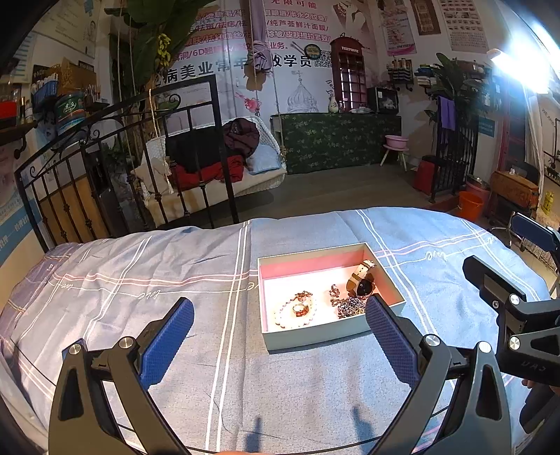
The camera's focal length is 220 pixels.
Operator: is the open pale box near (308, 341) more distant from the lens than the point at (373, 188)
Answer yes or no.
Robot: No.
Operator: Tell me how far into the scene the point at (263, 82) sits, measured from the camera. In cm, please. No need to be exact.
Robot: Looks like 221 cm.
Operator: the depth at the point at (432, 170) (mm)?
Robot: 1626 mm.
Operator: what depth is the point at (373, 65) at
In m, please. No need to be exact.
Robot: About 2.35 m.
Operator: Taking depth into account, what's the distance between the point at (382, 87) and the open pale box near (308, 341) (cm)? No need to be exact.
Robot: approx 370 cm
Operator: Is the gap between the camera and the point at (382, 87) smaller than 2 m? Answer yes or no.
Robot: No.
